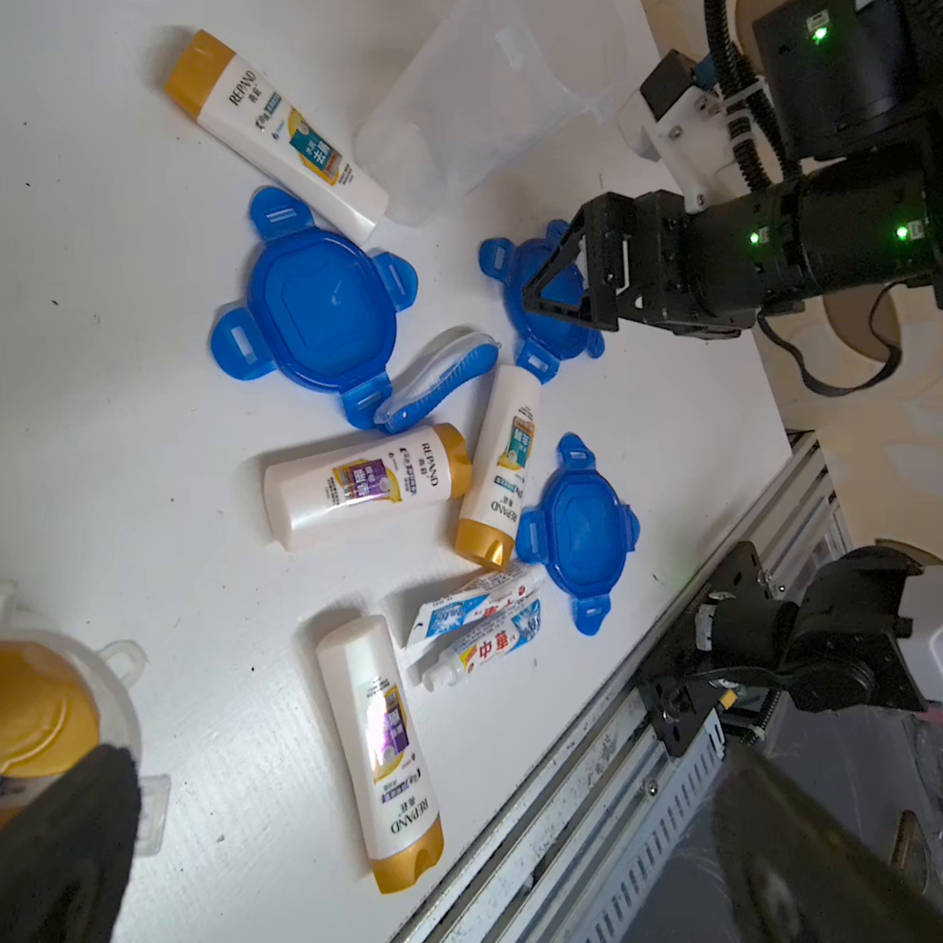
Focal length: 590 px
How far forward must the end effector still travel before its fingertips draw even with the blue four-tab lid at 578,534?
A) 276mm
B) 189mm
A)
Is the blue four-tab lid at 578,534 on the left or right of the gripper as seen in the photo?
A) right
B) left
A)
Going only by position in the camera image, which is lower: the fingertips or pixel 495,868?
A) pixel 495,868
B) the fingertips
A)
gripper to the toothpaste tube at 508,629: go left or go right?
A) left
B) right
B)
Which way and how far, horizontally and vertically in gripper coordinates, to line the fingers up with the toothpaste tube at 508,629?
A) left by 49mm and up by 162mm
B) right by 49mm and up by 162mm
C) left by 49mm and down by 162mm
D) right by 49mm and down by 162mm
D)
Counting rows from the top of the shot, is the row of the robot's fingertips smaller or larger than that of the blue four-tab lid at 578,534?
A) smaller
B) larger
B)
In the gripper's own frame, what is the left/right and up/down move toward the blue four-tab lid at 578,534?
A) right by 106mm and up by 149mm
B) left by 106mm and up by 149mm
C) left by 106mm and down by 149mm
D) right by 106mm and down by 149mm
D)
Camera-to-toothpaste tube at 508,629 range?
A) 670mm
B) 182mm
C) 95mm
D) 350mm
D)
